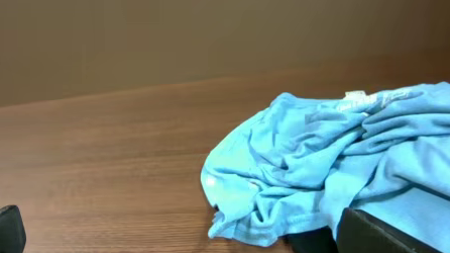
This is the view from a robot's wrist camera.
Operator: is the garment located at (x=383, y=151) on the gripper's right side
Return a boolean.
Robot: True
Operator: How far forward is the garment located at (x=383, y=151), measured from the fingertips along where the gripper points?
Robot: Around 15.4 cm
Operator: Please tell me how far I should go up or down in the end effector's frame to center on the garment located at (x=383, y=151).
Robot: Down by 7.4 cm
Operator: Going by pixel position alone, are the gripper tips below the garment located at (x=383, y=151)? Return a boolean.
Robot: True
